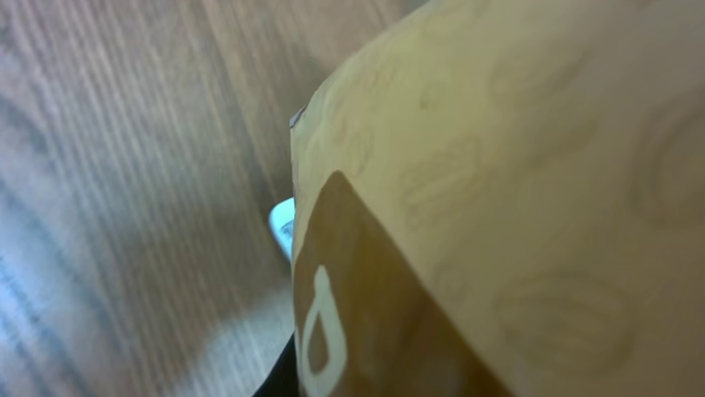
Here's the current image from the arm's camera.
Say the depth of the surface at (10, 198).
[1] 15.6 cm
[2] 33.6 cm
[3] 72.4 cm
[1] 15.6 cm
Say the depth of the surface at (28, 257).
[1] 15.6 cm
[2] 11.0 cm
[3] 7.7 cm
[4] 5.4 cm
[1] 15.6 cm
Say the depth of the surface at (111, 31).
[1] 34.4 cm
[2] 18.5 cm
[2] 18.5 cm
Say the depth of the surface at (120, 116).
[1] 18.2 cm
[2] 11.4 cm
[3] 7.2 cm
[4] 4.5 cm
[1] 18.2 cm
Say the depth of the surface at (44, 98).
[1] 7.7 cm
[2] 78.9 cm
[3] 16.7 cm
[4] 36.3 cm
[3] 16.7 cm
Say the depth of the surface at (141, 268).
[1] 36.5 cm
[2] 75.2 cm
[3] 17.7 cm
[3] 17.7 cm
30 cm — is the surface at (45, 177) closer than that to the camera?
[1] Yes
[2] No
[1] Yes
